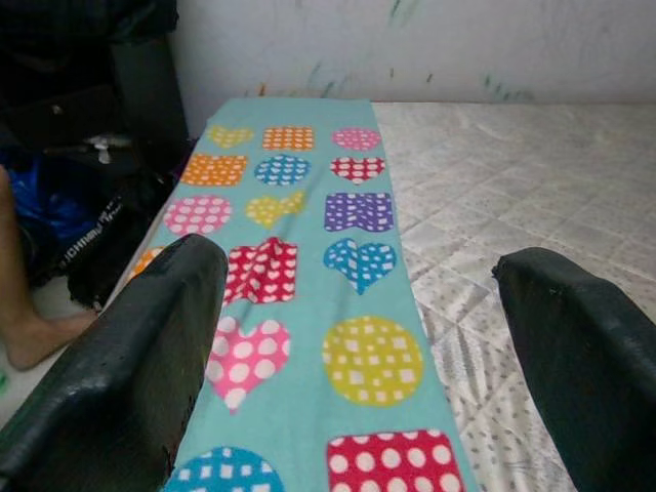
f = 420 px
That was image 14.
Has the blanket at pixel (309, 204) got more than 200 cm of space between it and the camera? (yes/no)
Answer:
no
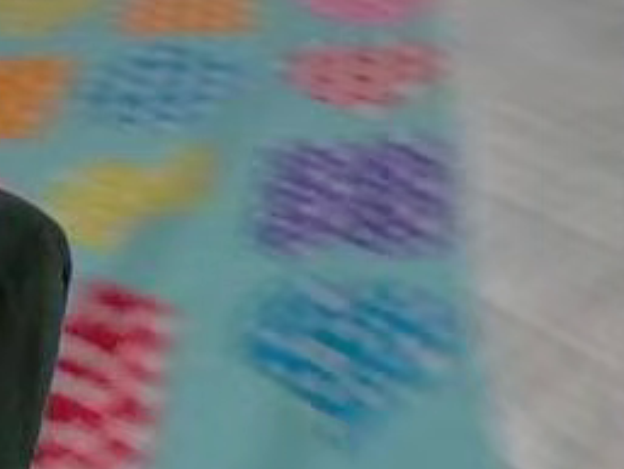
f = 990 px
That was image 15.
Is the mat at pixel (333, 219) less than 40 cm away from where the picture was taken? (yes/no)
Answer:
no
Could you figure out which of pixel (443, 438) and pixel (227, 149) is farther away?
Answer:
Pixel (227, 149) is more distant.
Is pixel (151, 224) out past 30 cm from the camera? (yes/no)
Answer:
yes
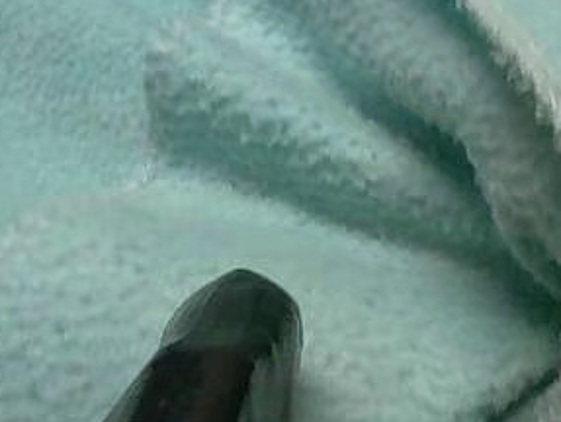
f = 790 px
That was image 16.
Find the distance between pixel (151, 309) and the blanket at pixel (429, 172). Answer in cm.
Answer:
They're about 4.2 cm apart.
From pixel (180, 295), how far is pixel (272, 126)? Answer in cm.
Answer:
I'd say 3.1 cm.
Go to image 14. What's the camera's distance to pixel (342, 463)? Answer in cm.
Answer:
Depth: 43.6 cm.
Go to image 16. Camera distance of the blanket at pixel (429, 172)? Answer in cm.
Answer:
11.2 cm from the camera.
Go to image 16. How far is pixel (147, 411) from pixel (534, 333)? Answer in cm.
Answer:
Approximately 5.1 cm.
